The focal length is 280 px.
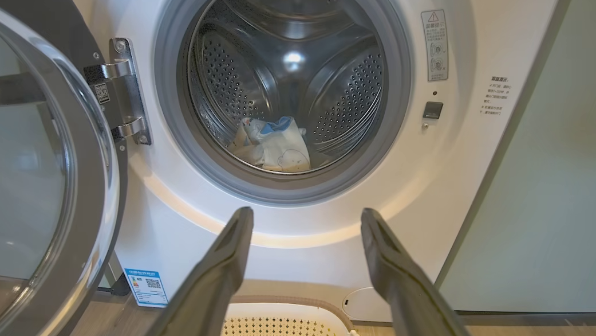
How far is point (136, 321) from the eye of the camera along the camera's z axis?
59.8 centimetres

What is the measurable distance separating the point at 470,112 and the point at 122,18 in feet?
1.423

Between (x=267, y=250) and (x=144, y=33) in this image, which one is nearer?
(x=144, y=33)

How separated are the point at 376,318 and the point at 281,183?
365 mm

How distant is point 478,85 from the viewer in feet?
1.071

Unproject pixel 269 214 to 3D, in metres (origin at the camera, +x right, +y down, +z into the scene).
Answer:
(-0.047, 0.078, 0.466)

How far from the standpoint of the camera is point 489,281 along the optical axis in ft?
1.639

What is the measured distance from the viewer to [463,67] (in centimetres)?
32.8

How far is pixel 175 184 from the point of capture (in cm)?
44.2

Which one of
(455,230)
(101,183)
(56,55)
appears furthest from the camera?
(455,230)

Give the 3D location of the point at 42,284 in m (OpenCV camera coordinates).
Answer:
(-0.246, 0.112, 0.262)

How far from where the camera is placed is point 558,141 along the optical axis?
358mm

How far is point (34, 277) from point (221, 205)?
0.239 m

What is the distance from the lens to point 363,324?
598 millimetres

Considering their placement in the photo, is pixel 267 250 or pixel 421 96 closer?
pixel 421 96

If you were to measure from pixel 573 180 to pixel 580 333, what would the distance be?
0.500 m

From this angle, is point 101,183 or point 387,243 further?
point 101,183

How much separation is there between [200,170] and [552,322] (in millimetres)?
865

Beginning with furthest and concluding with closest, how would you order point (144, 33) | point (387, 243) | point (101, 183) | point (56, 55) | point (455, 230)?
point (455, 230)
point (144, 33)
point (101, 183)
point (56, 55)
point (387, 243)

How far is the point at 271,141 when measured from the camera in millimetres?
553

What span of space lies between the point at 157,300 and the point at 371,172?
0.511m

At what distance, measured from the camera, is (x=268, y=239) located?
484mm

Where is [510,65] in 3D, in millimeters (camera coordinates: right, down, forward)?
(247, -119, 314)
